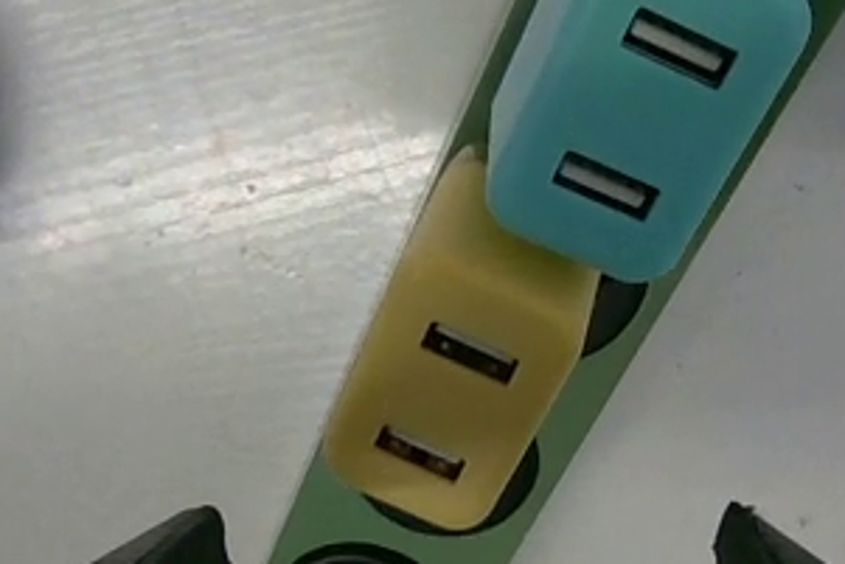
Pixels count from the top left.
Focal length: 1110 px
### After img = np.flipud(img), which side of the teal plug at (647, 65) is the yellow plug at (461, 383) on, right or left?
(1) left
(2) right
1

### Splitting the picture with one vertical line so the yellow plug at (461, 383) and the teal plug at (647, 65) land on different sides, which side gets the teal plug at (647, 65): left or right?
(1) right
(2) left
1

